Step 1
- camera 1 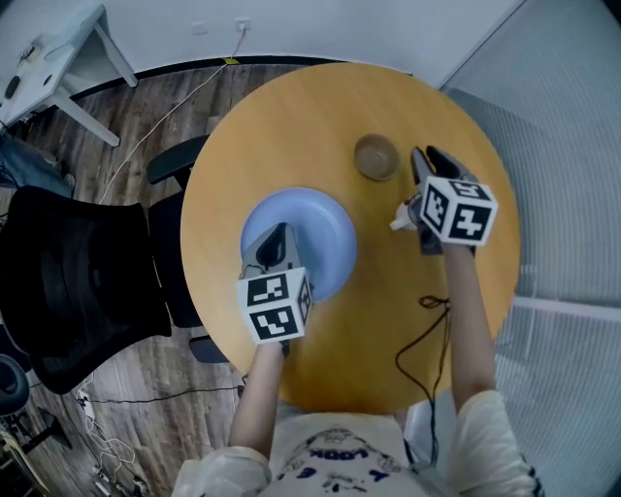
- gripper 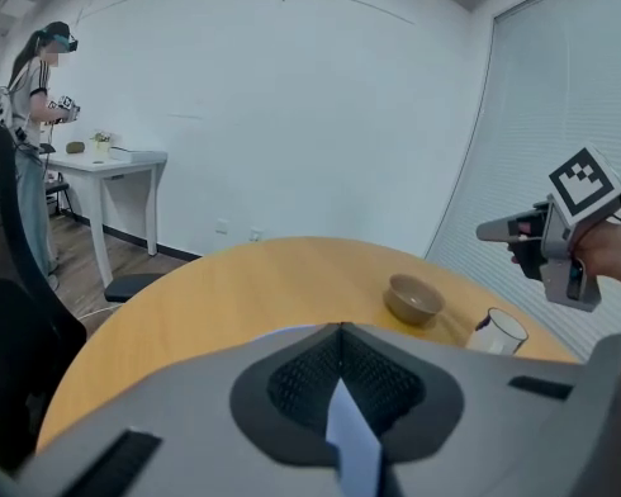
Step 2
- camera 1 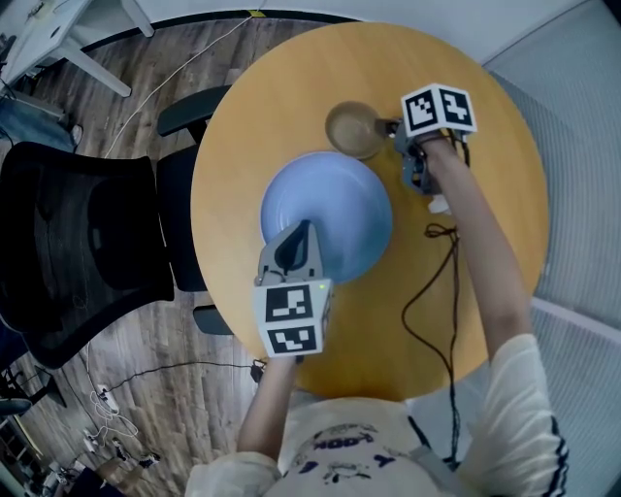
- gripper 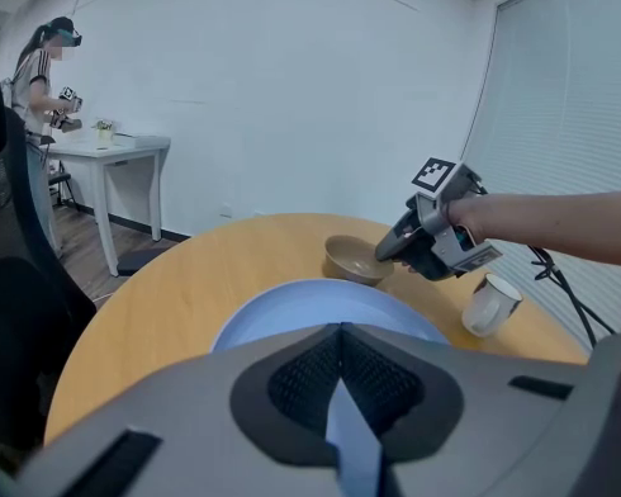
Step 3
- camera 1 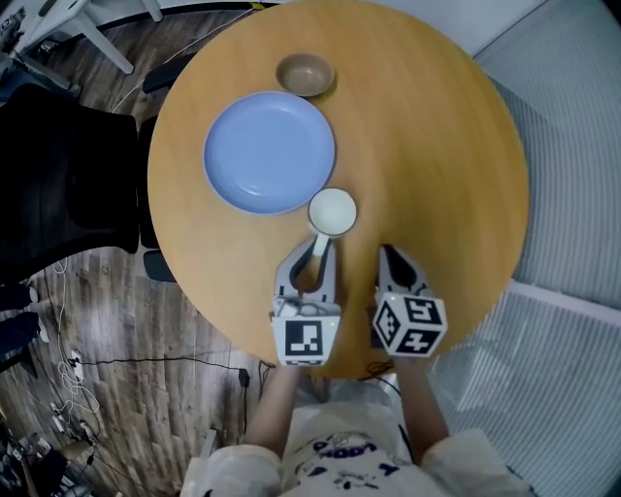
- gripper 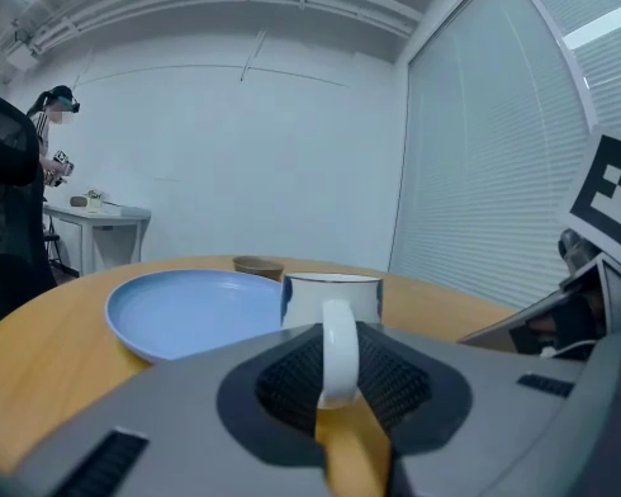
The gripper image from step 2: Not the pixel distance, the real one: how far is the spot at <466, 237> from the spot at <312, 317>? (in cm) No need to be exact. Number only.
22
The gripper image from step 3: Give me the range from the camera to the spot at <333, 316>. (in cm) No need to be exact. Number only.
11
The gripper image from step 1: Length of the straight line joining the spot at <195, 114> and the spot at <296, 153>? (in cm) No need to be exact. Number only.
70
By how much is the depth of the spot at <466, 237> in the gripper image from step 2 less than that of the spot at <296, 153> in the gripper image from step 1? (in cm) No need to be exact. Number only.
88
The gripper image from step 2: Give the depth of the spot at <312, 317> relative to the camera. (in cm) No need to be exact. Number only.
23
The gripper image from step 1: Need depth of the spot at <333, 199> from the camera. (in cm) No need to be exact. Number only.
121
